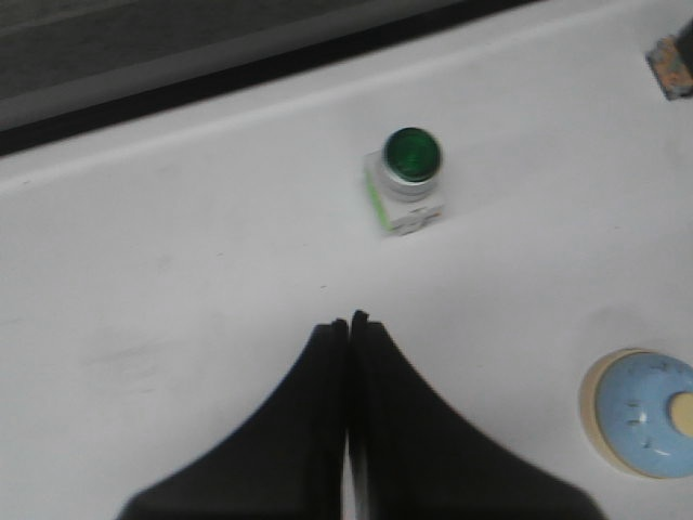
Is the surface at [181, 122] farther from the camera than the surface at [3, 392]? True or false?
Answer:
True.
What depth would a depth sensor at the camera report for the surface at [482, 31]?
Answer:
338 mm.
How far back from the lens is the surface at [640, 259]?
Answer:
304 mm.
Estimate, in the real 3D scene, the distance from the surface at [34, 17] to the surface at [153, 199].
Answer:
109 mm.
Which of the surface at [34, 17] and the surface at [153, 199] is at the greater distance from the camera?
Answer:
The surface at [153, 199].
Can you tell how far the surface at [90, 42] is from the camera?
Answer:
230 mm.
